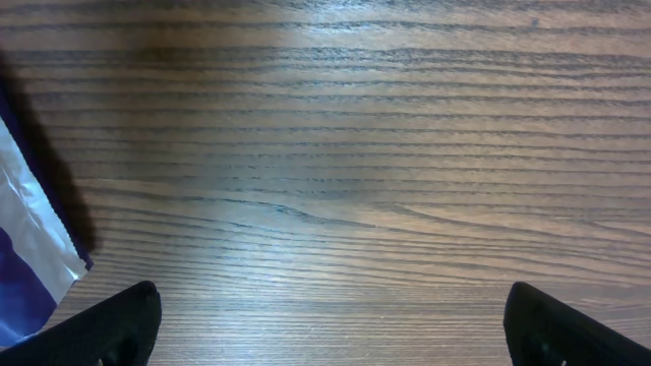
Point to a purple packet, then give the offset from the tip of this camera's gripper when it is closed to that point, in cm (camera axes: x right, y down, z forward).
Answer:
(31, 265), offset (-10.9, -0.3, 2.7)

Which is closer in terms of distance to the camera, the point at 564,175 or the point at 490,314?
the point at 564,175

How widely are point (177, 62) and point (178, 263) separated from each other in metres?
0.105

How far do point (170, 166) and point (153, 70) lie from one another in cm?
4.3

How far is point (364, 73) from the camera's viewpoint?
5.86 inches

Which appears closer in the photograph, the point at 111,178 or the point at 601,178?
the point at 111,178

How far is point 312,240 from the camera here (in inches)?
7.31

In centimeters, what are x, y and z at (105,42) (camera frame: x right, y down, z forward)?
(-8.6, -5.5, 12.7)

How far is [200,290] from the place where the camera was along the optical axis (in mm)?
189

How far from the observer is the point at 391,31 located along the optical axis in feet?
0.467

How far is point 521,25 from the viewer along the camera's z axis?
0.150 m

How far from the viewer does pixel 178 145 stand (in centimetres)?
15.0

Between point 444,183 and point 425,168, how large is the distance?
1.6 cm

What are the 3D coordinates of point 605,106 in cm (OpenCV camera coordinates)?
(15.0, -4.2, 17.6)

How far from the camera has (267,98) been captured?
14.7 centimetres

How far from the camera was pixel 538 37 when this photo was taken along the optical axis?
15.4 centimetres

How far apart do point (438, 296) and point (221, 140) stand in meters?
0.173

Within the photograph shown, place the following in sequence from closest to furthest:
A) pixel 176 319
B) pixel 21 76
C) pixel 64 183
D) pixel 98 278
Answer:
pixel 21 76 → pixel 64 183 → pixel 98 278 → pixel 176 319
